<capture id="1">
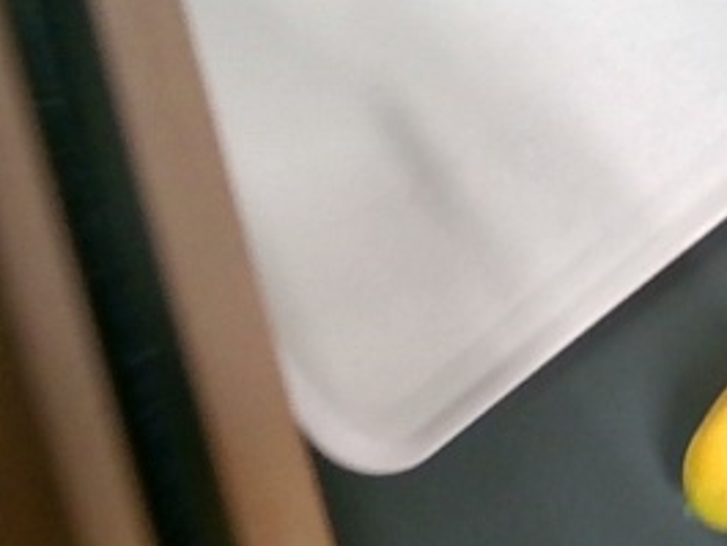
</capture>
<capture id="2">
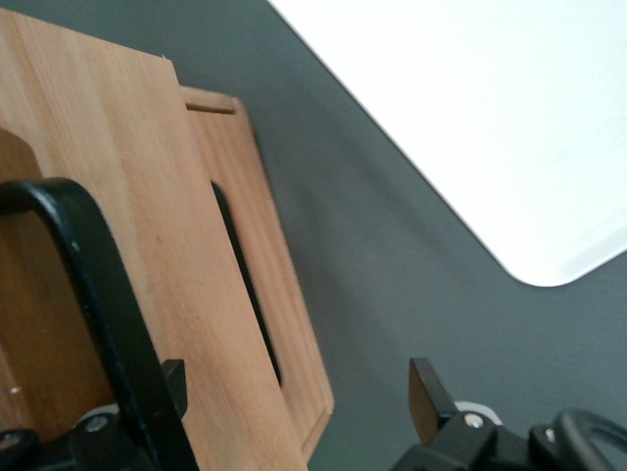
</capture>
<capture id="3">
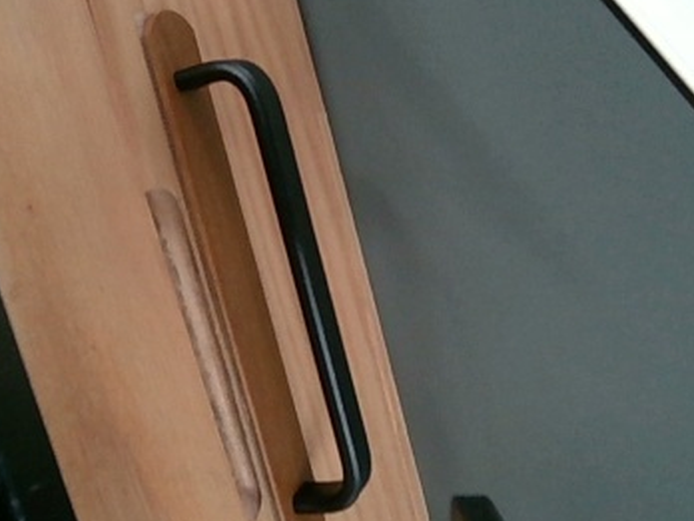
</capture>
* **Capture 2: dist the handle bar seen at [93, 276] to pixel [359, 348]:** 32.3 cm
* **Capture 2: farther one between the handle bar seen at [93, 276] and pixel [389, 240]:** pixel [389, 240]
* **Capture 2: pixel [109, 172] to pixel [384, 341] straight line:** 29.6 cm
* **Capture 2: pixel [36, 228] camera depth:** 12.7 cm
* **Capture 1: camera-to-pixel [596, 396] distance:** 38.2 cm
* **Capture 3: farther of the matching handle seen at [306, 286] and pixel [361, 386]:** pixel [361, 386]
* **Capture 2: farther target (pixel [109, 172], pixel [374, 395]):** pixel [374, 395]
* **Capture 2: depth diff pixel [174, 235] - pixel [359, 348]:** -20.5 cm
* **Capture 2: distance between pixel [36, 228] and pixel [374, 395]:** 35.0 cm
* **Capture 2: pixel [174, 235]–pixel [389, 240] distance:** 21.4 cm
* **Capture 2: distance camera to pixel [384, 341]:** 37.3 cm
